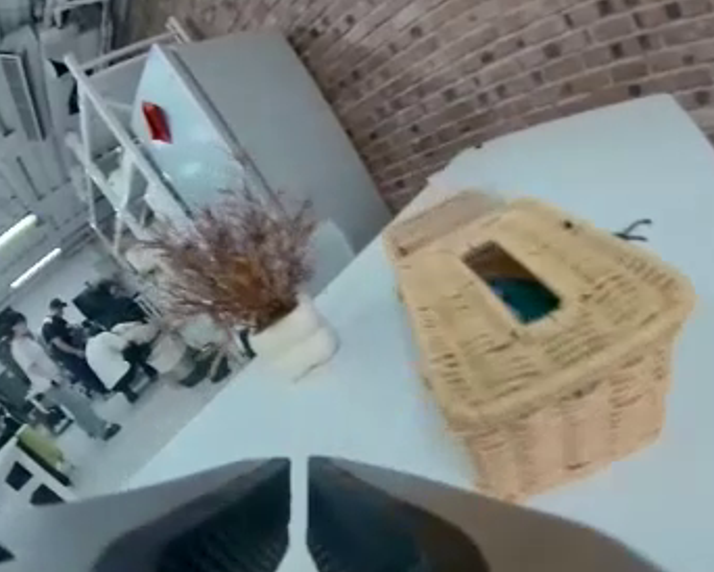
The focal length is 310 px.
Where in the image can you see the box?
[548, 314]

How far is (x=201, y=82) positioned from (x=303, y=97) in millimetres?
413

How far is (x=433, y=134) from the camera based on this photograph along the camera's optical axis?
112.7 cm

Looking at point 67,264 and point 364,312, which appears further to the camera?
point 67,264

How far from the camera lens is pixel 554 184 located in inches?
19.28

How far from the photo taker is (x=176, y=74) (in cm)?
73.9

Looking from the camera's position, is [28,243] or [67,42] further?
[28,243]

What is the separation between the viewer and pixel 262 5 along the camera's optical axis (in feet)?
3.439

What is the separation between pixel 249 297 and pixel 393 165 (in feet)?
3.798

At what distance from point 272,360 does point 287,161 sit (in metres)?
0.833

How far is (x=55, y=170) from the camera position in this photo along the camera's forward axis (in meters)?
2.832

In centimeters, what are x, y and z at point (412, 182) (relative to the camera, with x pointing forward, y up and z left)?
(131.1, 43.1, -23.8)

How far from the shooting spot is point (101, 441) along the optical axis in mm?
2334

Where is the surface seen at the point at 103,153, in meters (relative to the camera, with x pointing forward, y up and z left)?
(1.669, 0.960, 1.716)

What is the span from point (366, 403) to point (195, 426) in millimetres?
285

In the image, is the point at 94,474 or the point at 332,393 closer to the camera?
the point at 332,393

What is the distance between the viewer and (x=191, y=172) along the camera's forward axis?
1036 millimetres

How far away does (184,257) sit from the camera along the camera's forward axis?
26.1 cm
